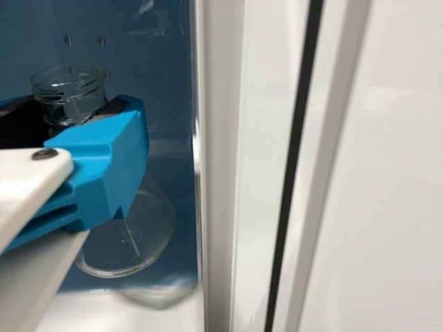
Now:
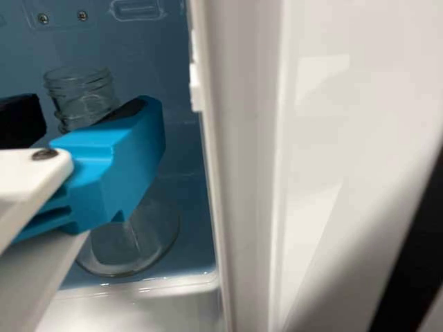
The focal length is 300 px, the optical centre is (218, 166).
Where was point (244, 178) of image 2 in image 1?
[219, 210]
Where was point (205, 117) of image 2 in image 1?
[200, 177]
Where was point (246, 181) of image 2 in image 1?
[220, 212]
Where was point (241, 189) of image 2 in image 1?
[217, 217]
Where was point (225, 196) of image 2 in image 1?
[208, 220]
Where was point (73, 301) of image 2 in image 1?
[79, 302]
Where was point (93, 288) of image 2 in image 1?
[95, 292]
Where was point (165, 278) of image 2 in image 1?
[155, 287]
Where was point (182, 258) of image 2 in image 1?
[170, 271]
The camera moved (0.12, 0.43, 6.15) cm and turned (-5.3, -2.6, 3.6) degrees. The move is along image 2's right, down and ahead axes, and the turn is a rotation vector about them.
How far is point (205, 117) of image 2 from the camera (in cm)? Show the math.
Match in image 1: (200, 177)
Lens distortion: small
Without the rotation = (200, 177) rotated by (5.3, 2.6, -3.6) degrees = (213, 150)
Disparity in y = 150 - 117 = 33 px
Pixels from centre = 150 - 166 = -16 px
Depth = (focal length * move down - pixels from centre * move ahead) / disparity = (300 * 0.43 - (-16) * 6.15) / 33 = (129 - (-98.4)) / 33 = 227.4 / 33 = 6.9 cm
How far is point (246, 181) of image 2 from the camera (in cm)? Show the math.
Match in image 1: (220, 212)
Lens distortion: small
Without the rotation = (220, 212) rotated by (5.3, 2.6, -3.6) degrees = (236, 183)
Disparity in x = 236 - 246 = -10 px
Pixels from centre = 236 - 218 = 18 px
Depth = (focal length * move right - pixels from centre * move ahead) / disparity = (300 * 0.12 - 18 * 6.15) / (-10) = (36 - 110.7) / (-10) = -74.7 / (-10) = 7.5 cm
